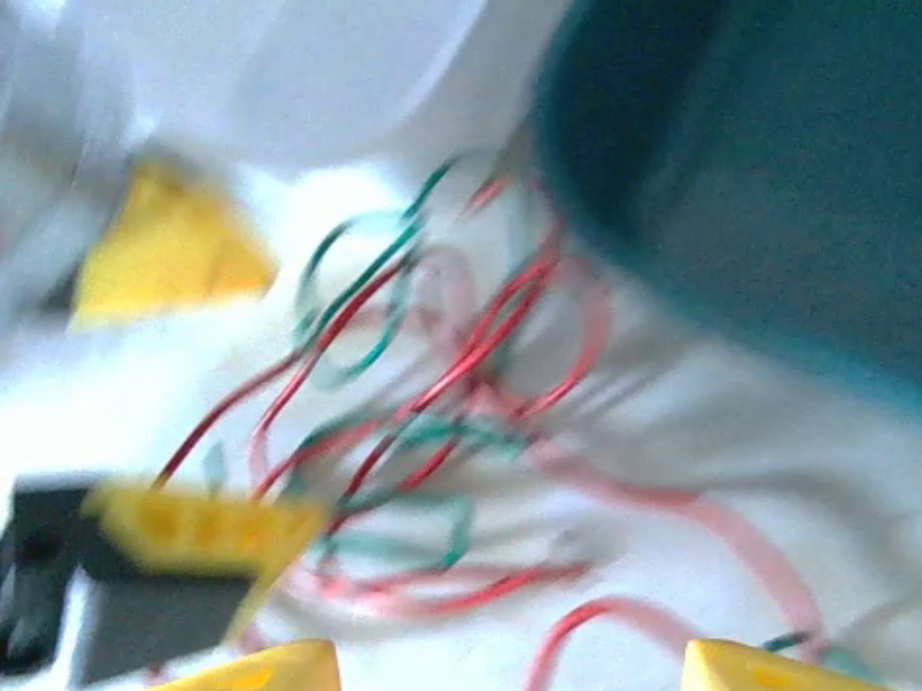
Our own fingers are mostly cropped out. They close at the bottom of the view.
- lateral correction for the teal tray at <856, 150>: right
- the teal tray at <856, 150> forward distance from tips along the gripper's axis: 0.159m
